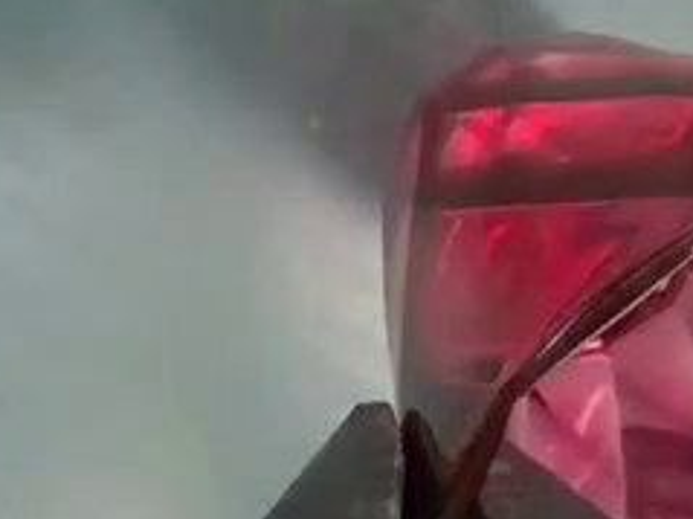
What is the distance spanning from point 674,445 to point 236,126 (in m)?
0.110

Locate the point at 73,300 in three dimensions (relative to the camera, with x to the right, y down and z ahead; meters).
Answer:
(-0.061, 0.009, 0.210)

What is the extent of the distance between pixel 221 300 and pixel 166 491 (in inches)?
2.15

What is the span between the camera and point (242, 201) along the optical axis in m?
0.210

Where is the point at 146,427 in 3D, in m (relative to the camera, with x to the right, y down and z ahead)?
(-0.048, 0.041, 0.227)

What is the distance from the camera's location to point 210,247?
213 millimetres

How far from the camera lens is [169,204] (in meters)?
0.206

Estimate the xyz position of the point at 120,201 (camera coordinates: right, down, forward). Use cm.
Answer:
(-4.8, -1.2, 20.4)

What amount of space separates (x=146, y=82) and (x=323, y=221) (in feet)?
0.163

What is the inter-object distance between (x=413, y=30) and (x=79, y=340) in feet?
0.331

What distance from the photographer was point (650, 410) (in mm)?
145

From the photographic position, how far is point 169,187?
205mm

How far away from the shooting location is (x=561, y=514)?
0.076 m

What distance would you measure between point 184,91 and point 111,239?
0.119ft

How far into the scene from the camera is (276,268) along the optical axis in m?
0.218

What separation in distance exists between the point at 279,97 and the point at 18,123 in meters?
0.053

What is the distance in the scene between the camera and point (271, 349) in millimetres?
226

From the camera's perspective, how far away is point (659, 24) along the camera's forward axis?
215 millimetres
